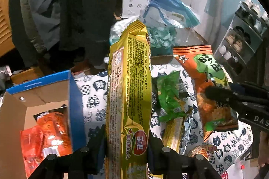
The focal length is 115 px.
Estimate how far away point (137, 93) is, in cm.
8.8
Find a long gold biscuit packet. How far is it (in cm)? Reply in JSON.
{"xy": [129, 93], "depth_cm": 8.4}
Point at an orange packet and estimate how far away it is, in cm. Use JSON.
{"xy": [50, 136], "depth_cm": 18.4}
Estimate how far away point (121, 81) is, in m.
0.088
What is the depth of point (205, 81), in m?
0.135
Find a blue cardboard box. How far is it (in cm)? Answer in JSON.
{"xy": [37, 102], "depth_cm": 27.8}
